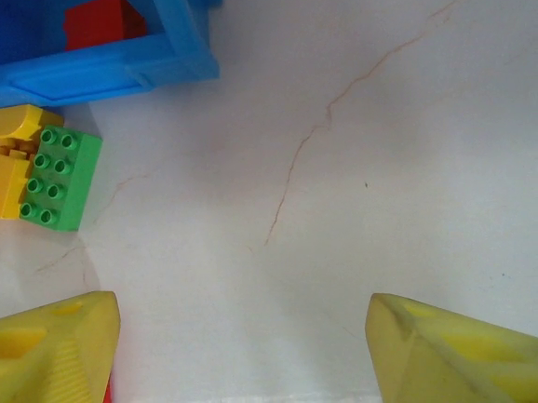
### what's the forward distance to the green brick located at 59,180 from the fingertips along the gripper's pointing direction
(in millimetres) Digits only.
134

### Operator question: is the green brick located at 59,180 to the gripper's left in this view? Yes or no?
yes

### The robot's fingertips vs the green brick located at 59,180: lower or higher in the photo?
lower

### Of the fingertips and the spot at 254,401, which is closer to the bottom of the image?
the spot at 254,401

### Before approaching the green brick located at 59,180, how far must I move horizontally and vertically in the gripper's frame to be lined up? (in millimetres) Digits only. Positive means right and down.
[-115, 31]

